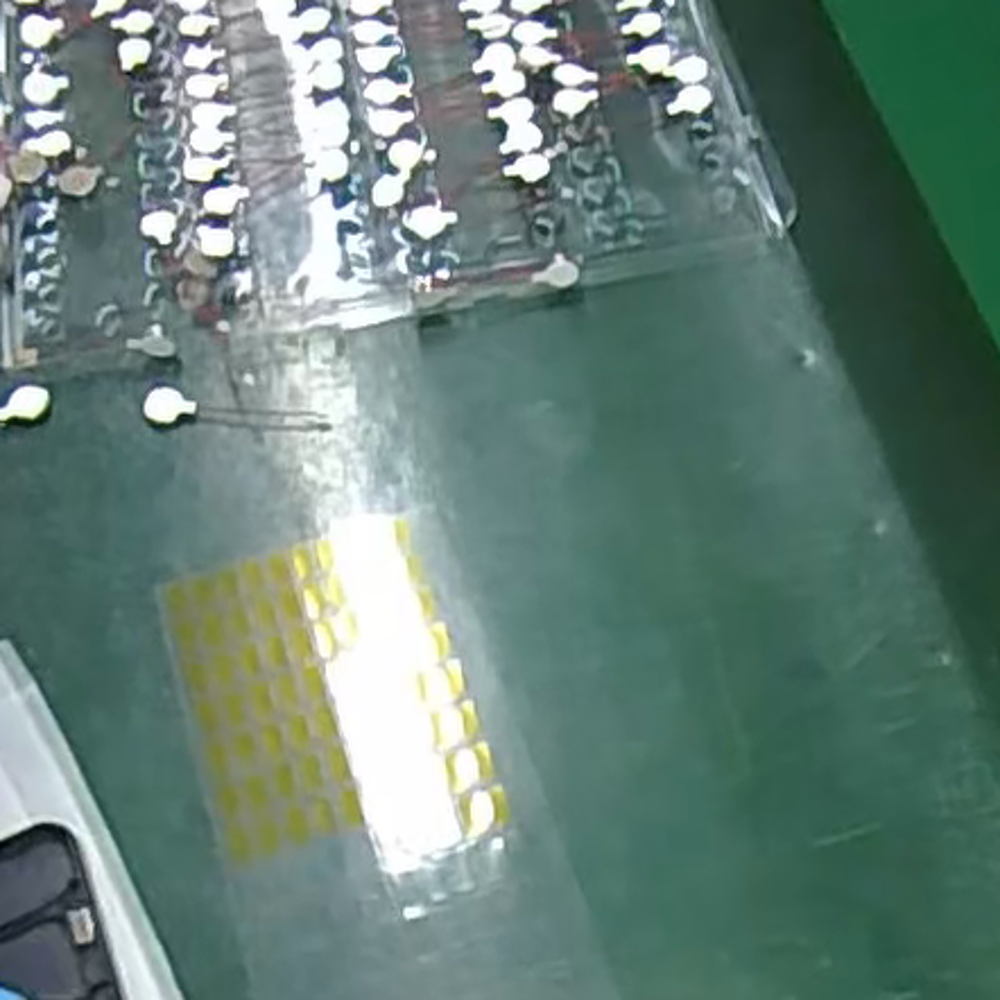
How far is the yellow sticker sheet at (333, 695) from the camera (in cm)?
32.1
